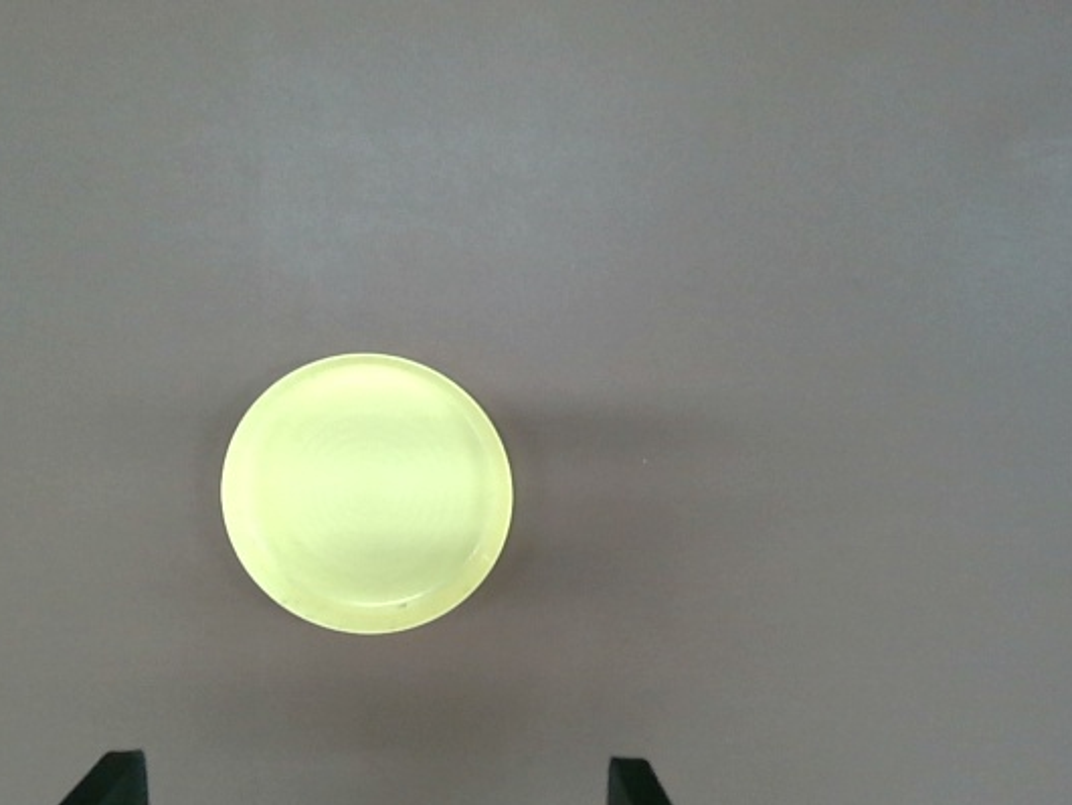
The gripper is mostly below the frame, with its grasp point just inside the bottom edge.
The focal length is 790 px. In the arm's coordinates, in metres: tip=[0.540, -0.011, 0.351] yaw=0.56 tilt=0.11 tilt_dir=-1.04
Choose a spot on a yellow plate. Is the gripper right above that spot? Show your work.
Yellow plate: at (365, 486)
Where the gripper would land: (415, 455)
Gap right in the picture: about -0.033 m
Gap up in the picture: about -0.021 m
Picture right, in the arm's axes = (cos(yaw), sin(yaw)) = (cos(0.56), sin(0.56)) = (0.847, 0.531)
Picture up, in the arm's axes = (-sin(yaw), cos(yaw)) = (-0.531, 0.847)
Move = gap right * picture right + gap up * picture up = -0.033 * (0.847, 0.531) + (-0.021) * (-0.531, 0.847) = (-0.017, -0.035) m
Target = tip + move = (0.540, -0.011) + (-0.017, -0.035) = (0.523, -0.046) m
Length of the move = sqrt((-0.017)^2 + (-0.035)^2) = 0.039 m
Lined up (within 0.02 m)? 0.039 >= 0.02, so no
